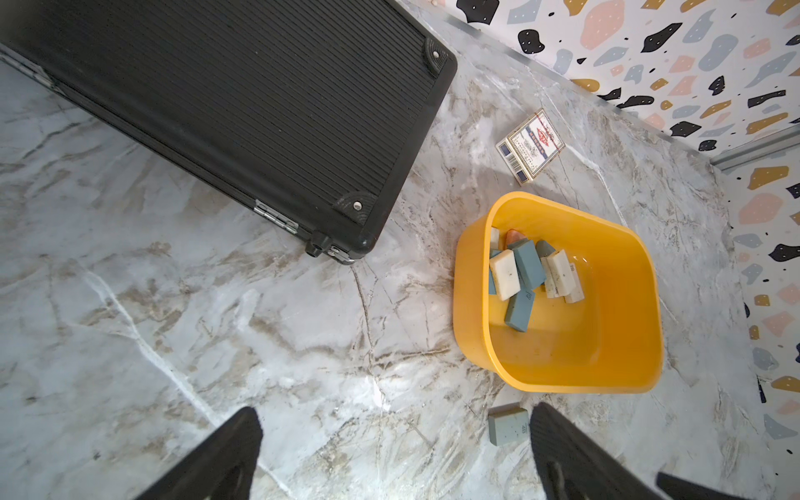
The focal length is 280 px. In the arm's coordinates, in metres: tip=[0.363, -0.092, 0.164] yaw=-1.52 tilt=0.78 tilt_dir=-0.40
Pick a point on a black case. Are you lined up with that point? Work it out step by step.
Black case: at (216, 108)
Going straight down, the gripper lands at: (322, 365)
Error right in the picture ≈ -0.084 m
Error up in the picture ≈ 0.153 m
Picture right, in the arm's axes = (cos(yaw), sin(yaw)) = (cos(-1.52), sin(-1.52)) = (0.051, -0.999)
Picture up, in the arm's axes = (-sin(yaw), cos(yaw)) = (0.999, 0.051)
Move = error right * picture right + error up * picture up = -0.084 * (0.051, -0.999) + 0.153 * (0.999, 0.051) = (0.149, 0.092) m
New position = tip + move = (0.363, -0.092) + (0.149, 0.092) = (0.512, 0.000) m
Distance to move = sqrt(0.149^2 + 0.092^2) = 0.175 m
Lined up (within 0.02 m)? 0.175 >= 0.02, so no
